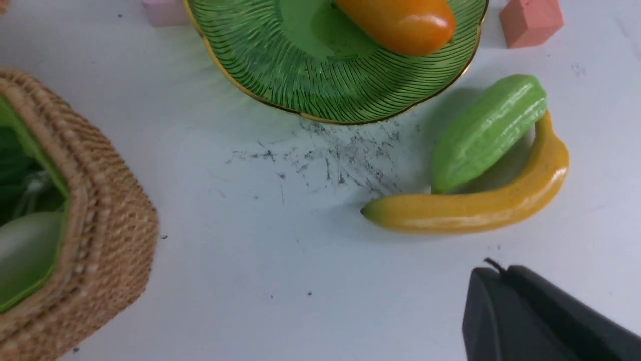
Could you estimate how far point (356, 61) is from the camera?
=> In camera coordinates, point (356, 61) has a depth of 39 centimetres.
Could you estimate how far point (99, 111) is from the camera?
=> In camera coordinates, point (99, 111) has a depth of 38 centimetres.
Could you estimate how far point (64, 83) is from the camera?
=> In camera coordinates, point (64, 83) has a depth of 38 centimetres.
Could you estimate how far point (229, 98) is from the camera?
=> In camera coordinates, point (229, 98) has a depth of 39 centimetres.
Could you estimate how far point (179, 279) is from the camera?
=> In camera coordinates, point (179, 279) has a depth of 35 centimetres.
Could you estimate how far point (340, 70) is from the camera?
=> In camera coordinates, point (340, 70) has a depth of 39 centimetres.
